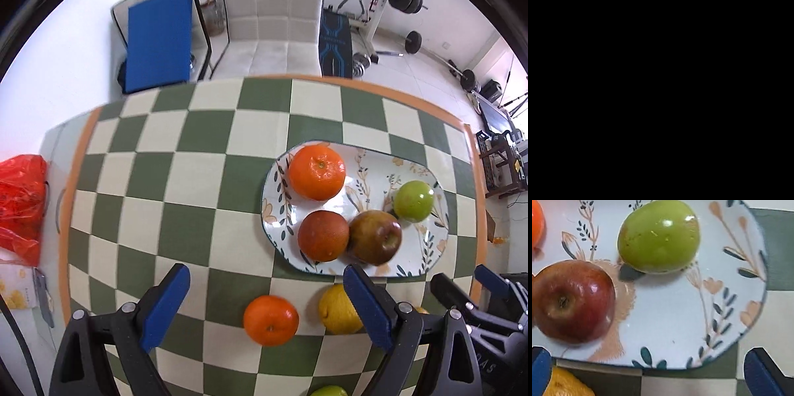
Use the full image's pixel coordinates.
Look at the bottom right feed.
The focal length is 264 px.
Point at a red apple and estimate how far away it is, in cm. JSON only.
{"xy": [572, 301], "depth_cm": 16.6}
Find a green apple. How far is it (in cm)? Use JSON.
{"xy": [657, 235], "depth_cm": 17.4}
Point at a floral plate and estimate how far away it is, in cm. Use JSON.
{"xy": [683, 329], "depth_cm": 20.5}
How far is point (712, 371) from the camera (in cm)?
20.7
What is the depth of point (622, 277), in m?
0.222
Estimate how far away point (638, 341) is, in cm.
20.4
